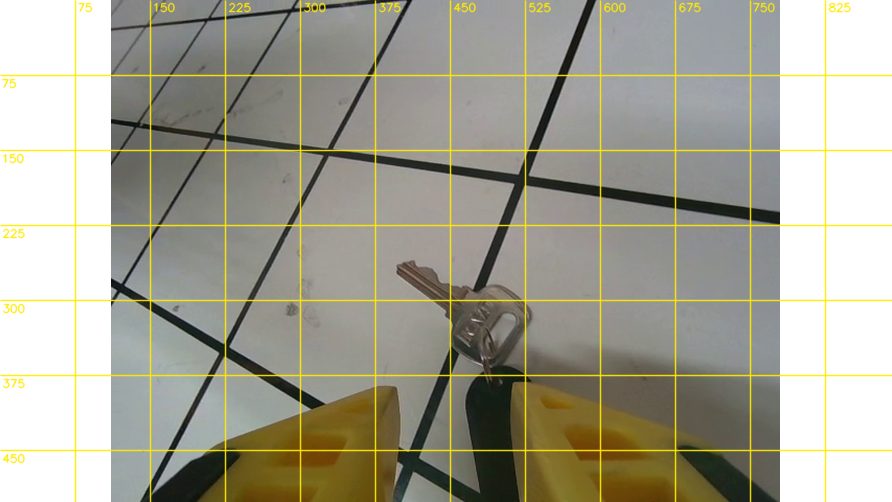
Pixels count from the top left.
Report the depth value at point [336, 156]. The range from the camera to point [336, 156] is 7.6in.
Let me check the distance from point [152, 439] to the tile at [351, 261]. A straight line from point [152, 439] to the tile at [351, 261] would be 4.5in long.
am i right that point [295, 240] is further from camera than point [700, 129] yes
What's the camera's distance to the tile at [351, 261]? In camera coordinates, the tile at [351, 261] has a depth of 6.5in.
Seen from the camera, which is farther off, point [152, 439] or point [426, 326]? Ranking point [152, 439] and point [426, 326] by depth, the farther comes out as point [152, 439].
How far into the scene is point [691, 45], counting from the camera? Looking through the camera, point [691, 45] is about 5.6in away.
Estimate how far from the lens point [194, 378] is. Point [194, 378] sits 6.9in from the camera.
